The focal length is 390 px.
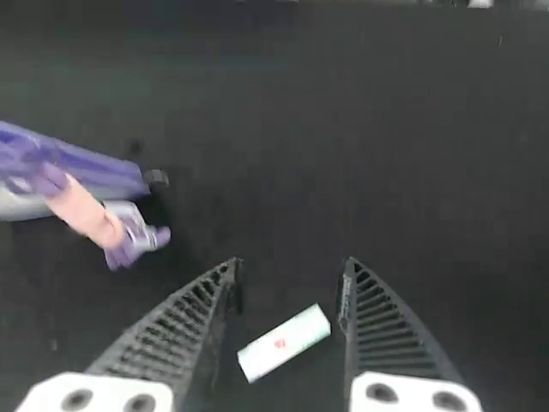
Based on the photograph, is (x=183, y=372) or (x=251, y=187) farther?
(x=251, y=187)

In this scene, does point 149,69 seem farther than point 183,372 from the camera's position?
Yes

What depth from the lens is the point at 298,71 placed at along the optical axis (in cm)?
34.0

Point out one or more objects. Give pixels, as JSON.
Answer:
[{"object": "small white eraser", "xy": [283, 342]}]

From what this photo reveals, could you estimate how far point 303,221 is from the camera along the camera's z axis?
290 millimetres

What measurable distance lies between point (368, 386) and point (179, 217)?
0.243 metres

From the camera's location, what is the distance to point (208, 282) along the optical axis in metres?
0.114

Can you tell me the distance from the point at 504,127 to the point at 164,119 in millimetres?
274

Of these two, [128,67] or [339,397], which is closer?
[339,397]

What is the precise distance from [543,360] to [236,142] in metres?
0.259

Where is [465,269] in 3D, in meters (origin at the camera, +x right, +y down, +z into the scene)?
(0.133, 0.046, 0.266)

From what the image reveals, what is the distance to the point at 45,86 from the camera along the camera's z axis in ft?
1.186

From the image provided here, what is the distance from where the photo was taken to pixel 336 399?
0.245m

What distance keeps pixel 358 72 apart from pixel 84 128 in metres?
0.242

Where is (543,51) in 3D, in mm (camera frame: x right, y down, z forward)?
(228, -125, 322)

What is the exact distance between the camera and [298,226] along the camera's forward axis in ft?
0.947

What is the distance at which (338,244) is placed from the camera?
0.921 ft

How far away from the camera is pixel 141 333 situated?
0.305 feet
